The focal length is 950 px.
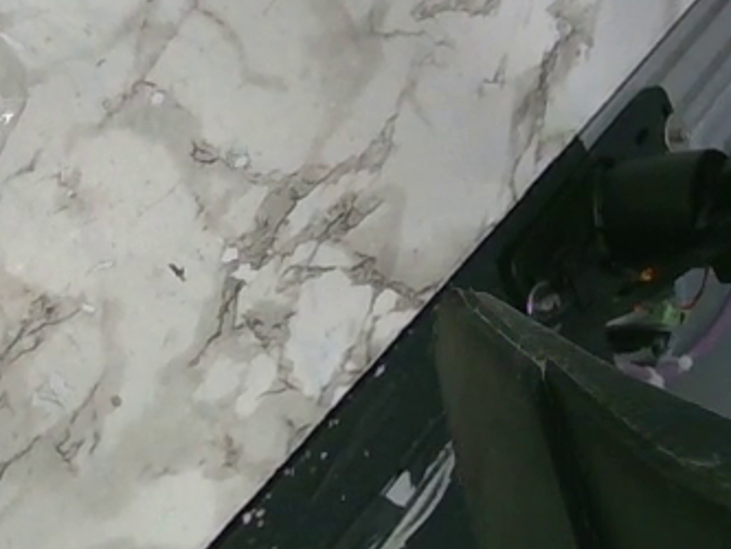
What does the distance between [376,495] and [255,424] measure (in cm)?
7.7

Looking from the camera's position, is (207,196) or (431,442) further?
(431,442)

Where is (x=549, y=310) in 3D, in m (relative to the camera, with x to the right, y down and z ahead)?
(0.091, 0.017, 0.511)

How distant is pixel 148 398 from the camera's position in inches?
13.55

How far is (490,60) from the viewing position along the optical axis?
501 mm

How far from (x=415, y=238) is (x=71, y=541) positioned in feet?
0.695

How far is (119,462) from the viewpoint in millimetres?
335

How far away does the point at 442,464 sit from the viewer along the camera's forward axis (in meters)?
0.460

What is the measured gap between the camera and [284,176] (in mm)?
395

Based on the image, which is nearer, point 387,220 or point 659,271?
point 387,220

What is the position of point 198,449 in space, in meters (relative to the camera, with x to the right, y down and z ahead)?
(-0.064, 0.066, 0.361)

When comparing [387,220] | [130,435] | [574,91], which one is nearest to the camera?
[130,435]

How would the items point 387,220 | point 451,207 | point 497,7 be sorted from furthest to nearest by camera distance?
point 497,7, point 451,207, point 387,220

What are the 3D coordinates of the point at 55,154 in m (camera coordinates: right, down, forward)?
(-0.108, -0.041, 0.317)

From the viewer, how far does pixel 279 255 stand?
393mm

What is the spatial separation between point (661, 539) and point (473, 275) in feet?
1.306

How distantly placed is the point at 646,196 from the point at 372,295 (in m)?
0.176

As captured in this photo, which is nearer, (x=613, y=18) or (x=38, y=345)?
(x=38, y=345)

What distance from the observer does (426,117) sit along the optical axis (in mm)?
463

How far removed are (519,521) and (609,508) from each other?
0.084ft

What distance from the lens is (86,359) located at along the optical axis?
325mm

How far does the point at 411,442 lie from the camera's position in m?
0.450

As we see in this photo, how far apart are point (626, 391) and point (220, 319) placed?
0.275 meters
